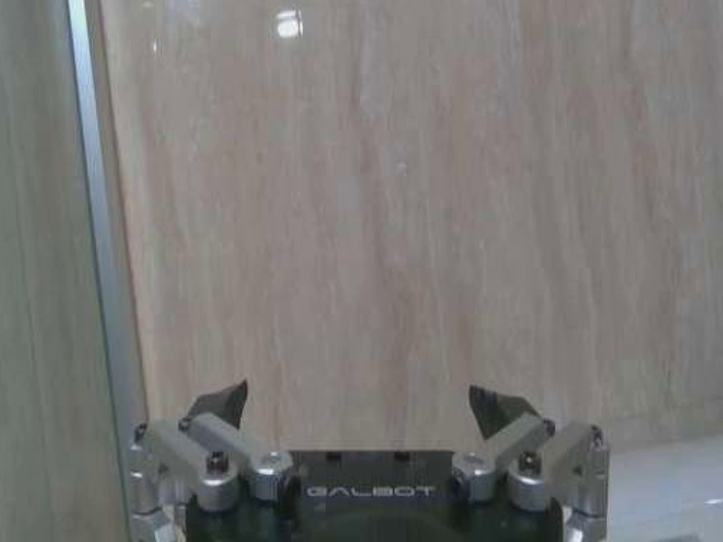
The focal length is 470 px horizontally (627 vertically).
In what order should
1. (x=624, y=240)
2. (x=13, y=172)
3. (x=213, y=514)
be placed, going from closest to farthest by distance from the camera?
(x=213, y=514)
(x=13, y=172)
(x=624, y=240)

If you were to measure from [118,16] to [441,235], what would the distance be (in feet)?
1.731

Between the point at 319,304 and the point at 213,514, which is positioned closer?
the point at 213,514

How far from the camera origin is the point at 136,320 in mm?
657

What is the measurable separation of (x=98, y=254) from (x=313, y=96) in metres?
0.340

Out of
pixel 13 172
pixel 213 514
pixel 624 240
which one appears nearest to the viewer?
pixel 213 514

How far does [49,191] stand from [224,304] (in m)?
0.267

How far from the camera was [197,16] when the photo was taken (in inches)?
25.54

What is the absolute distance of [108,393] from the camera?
616mm

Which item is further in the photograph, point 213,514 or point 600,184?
point 600,184

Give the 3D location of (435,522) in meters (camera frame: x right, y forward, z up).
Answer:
(0.019, 0.120, -0.048)

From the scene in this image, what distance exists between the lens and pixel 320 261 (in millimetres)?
665

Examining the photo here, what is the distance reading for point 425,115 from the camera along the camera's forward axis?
0.667 m

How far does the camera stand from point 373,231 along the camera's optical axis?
66.8 cm

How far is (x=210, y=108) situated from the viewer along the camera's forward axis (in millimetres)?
653

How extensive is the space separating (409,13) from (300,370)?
0.417 meters

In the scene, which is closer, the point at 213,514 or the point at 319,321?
the point at 213,514

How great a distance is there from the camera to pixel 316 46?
2.151ft

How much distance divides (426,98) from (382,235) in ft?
0.534

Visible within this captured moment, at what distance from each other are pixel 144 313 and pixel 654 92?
78.7cm

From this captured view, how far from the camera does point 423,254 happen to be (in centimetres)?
67.3

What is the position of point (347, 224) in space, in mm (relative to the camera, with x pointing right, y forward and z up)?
(-20, 666, 50)

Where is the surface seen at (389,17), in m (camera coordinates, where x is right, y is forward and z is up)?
(0.040, 0.659, 0.274)
